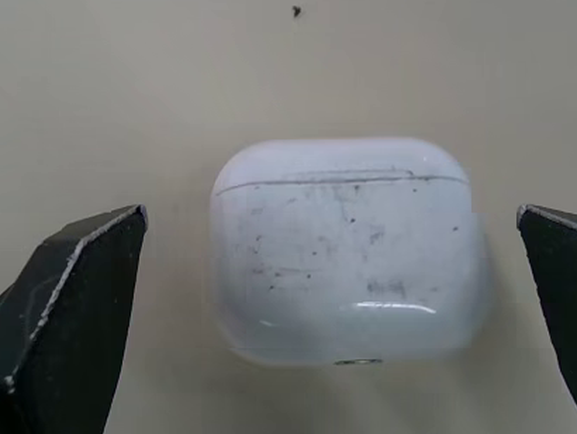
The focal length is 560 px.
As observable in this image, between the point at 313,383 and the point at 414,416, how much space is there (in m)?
0.018

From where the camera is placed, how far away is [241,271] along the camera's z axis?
0.314ft

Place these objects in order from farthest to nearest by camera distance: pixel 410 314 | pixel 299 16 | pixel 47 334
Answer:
pixel 299 16
pixel 410 314
pixel 47 334

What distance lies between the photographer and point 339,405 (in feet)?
0.314

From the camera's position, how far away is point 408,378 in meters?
0.098

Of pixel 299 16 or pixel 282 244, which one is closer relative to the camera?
pixel 282 244

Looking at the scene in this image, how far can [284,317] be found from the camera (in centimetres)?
9.5

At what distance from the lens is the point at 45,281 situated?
0.067m

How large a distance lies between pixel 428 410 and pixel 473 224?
34 mm

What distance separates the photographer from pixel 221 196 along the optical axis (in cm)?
10.2

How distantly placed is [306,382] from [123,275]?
3.7cm

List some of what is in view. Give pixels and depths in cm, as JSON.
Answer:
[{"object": "white earbud case", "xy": [345, 250], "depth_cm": 9.5}]

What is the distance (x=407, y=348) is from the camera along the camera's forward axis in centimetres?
9.7

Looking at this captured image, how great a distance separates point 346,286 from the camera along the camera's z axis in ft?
0.309

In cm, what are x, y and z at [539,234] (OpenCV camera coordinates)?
(4.1, 0.3, 9.0)

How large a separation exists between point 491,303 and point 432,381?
0.019 meters

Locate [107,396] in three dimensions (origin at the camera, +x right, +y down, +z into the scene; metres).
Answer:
(-0.024, 0.024, 0.075)

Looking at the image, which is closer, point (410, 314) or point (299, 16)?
point (410, 314)
